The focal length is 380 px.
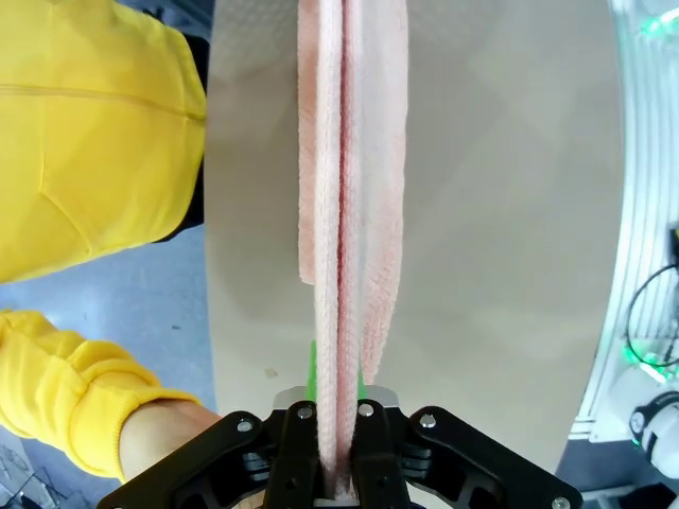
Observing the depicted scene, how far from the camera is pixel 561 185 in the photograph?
446 mm

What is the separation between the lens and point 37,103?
10.27 inches

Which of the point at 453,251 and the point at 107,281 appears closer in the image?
the point at 453,251

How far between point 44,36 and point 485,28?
0.520 meters

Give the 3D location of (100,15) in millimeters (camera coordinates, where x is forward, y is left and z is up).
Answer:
(307, 267, 274)

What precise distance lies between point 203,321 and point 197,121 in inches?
47.96

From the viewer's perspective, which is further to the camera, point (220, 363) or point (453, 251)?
point (220, 363)

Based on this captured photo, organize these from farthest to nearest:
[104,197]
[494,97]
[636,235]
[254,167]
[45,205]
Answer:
[636,235] > [254,167] > [494,97] > [104,197] > [45,205]

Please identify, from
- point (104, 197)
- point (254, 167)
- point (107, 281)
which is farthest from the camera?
point (107, 281)

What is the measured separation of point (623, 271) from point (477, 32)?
0.496 m

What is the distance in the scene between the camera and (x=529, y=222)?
464mm

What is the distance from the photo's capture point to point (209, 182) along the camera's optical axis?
1.754ft

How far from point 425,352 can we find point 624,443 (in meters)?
1.861

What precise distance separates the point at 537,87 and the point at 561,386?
1.420 ft

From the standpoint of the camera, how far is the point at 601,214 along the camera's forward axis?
0.441 m

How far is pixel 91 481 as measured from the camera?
6.846 feet

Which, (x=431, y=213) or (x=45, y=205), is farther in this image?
(x=431, y=213)

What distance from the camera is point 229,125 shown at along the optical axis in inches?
20.19

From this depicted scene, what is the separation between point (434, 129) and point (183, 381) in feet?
5.502

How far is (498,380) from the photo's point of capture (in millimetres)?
514

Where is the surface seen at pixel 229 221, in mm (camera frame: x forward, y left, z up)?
(540, 158, 57)

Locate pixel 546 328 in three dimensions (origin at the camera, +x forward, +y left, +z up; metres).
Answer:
(0.486, -0.294, -0.096)

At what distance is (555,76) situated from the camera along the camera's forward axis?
418 mm
